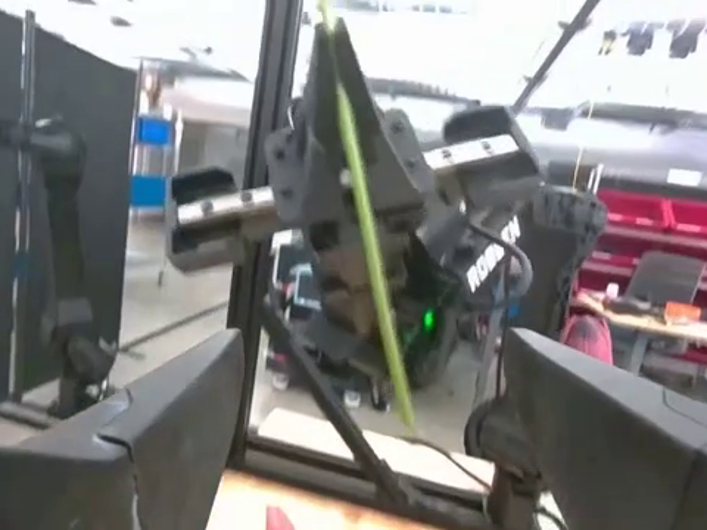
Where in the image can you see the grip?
(368, 265)

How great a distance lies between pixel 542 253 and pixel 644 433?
0.42 metres

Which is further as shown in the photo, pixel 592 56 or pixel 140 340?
pixel 592 56

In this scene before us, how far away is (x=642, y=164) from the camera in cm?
410.2

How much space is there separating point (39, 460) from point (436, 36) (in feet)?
13.91

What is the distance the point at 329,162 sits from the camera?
204mm

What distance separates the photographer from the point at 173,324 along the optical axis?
11.966 feet

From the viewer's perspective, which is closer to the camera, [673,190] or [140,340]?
[140,340]

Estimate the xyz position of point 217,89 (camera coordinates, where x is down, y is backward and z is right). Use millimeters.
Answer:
(-1611, -4294, -1251)

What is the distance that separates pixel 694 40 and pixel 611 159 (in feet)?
3.45

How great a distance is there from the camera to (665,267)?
3.37 meters

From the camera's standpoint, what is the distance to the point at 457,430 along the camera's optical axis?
2.65 m

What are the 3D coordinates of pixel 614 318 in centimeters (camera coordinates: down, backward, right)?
(30.7, -278.6, 149.1)

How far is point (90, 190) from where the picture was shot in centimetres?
253.3

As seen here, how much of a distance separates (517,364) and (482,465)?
692 millimetres

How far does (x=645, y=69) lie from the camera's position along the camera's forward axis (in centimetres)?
403.3

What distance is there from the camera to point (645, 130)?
408.1cm
